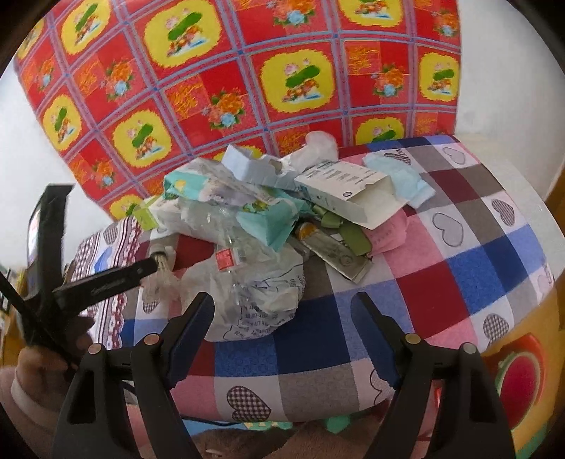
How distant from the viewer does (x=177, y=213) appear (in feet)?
0.971

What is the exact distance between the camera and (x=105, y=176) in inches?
13.38

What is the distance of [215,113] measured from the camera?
1.029 ft

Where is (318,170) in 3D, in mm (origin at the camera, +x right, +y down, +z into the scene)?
(50, -83, 298)

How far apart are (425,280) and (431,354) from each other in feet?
0.597

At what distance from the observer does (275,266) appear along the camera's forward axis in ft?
0.741

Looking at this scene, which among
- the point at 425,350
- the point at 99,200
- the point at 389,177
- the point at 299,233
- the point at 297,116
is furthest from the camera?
the point at 99,200

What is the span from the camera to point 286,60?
0.260m

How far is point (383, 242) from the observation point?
228 millimetres

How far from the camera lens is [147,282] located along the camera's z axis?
0.227m

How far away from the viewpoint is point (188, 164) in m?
0.261

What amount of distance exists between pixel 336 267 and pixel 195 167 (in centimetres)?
20.6

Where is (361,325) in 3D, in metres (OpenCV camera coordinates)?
(0.039, 0.048, 0.097)

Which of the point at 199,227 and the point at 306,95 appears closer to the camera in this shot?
the point at 199,227

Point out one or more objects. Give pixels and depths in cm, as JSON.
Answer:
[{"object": "pale blue mask", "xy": [399, 177], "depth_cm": 28.0}, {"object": "crumpled printed plastic bag", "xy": [262, 293], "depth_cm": 21.8}, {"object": "open white carton", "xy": [354, 191], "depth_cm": 22.6}]

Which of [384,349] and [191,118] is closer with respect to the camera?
[384,349]

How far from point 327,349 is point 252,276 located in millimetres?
109

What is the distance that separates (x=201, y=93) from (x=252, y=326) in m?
0.337
